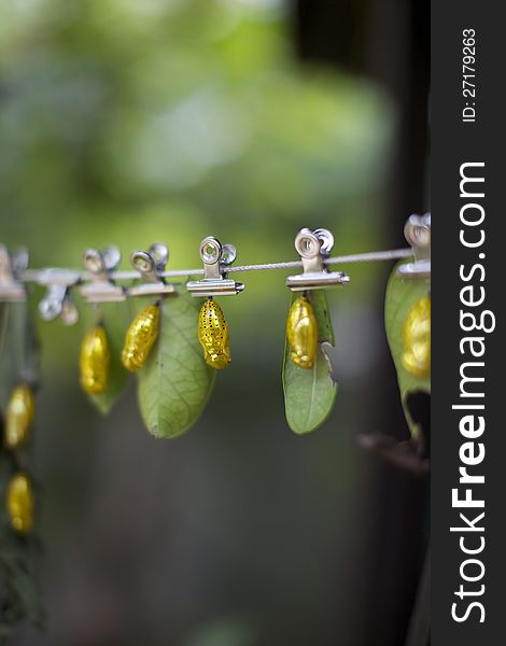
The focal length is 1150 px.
Operator: how far away is the green leaf seen at (395, 325) from the camera in this shot
(in centimeters)
Robot: 41.5cm
Operator: depth from camera for the metal clip seen at (418, 246)
(in centimeters)
Robot: 40.3cm
Operator: Which has the lower depth value, the yellow chrysalis seen at (418, 339) or point (152, 357)?
Robot: The yellow chrysalis seen at (418, 339)
